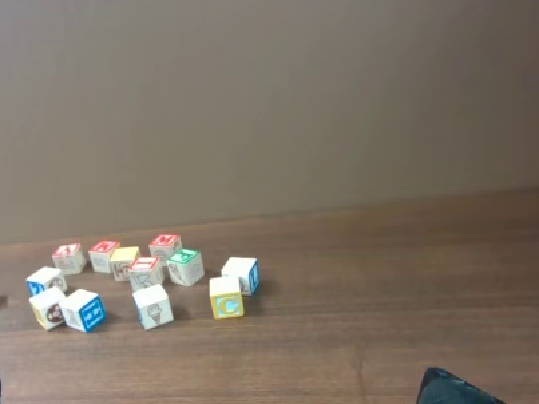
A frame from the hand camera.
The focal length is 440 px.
What's the approach-axis offset to the yellow-faced cube at [226, 296] from the fingertips? Answer in a sentence.
Answer:
Along where the gripper points, the separation between its tips and the yellow-faced cube at [226, 296] is 28.3 centimetres.
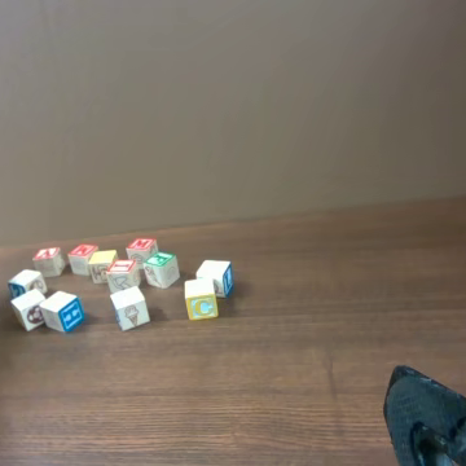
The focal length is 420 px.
What's the approach-axis offset to the picture cube at [128, 299] from the fingertips? Answer in a sentence.
Answer:
Along where the gripper points, the separation between its tips and the picture cube at [128, 299] is 29.2 centimetres.
